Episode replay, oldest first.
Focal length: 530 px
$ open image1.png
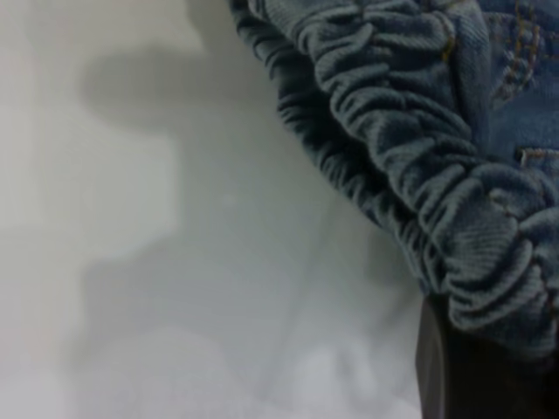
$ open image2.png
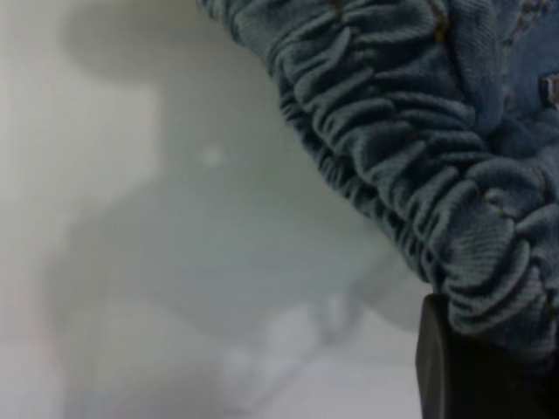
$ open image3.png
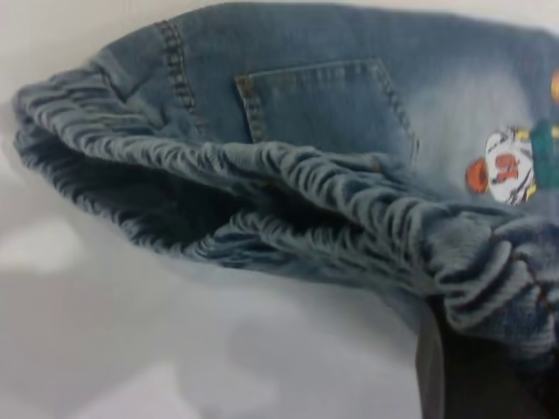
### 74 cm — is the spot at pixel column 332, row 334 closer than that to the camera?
Yes.

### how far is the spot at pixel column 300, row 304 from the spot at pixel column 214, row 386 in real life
Roughly 7.7 cm.

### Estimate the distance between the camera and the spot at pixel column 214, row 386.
Roughly 32.5 cm.

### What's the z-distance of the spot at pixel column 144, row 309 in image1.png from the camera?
Roughly 24.1 cm.

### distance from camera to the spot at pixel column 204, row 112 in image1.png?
Roughly 23.1 cm.

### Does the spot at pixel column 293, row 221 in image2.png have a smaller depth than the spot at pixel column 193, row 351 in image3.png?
Yes.

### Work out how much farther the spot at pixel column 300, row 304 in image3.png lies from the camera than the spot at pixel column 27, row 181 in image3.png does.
Roughly 8.3 cm.

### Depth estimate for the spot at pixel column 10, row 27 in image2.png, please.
Roughly 21.1 cm.

